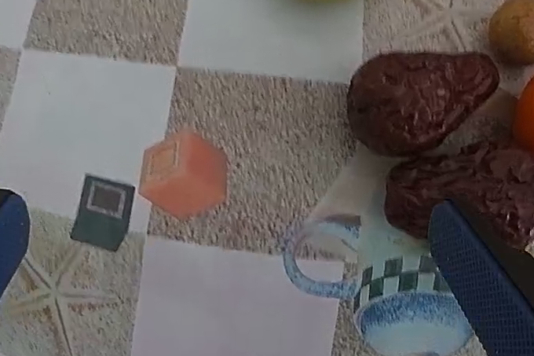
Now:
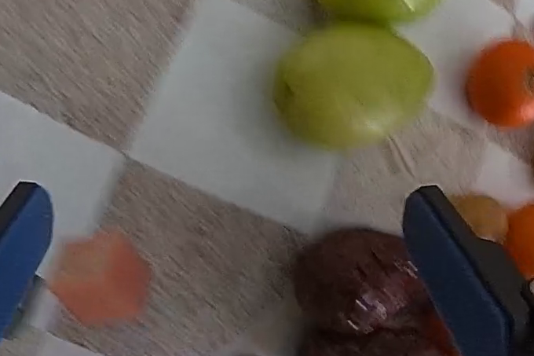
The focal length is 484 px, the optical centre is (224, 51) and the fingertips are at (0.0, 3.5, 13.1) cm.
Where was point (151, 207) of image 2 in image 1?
[210, 100]
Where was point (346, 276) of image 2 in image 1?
[377, 87]
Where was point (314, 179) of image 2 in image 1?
[345, 37]
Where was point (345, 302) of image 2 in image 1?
[387, 112]
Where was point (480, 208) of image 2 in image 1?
[522, 10]
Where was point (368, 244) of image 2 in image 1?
[395, 58]
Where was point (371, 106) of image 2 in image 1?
out of view
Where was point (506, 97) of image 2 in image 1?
out of view
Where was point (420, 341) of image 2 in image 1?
[497, 147]
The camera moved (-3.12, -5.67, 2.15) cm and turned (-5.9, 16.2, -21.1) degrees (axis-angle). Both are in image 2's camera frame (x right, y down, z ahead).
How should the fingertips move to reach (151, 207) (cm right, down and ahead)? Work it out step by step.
In image 1: (210, 100)
Lens distortion: small
Corrected for the turn = (210, 100) rotated by (5.9, -16.2, 21.1) degrees = (63, 17)
Parallax in y = 17 - 207 = -190 px
Pixels from centre = 17 - 51 = -34 px
Depth = (focal length * move down - pixels from centre * move ahead) / parallax = (484 * (-5.67) - (-34) * 2.15) / (-190) = (-2744.28 - (-73.1)) / (-190) = -2671.18 / (-190) = 14.1 cm
Right of the camera: about -2.2 cm
Down from the camera: about 4.7 cm
Offset = (right, down, depth) - fingertips = (-2.2, 4.7, 14.1) - (0.0, 3.5, 13.1) = (-2.2, 1.2, 1.0) cm
Between the fingers? maybe
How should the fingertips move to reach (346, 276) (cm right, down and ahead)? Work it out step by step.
In image 1: (377, 87)
Lens distortion: too large to triangulate
Estimated depth: about 11.9 cm
Right of the camera: about 3.3 cm
Down from the camera: about 6.2 cm
Offset = (right, down, depth) - fingertips = (3.3, 6.2, 11.9) - (0.0, 3.5, 13.1) = (3.3, 2.7, -1.2) cm
Between the fingers? no
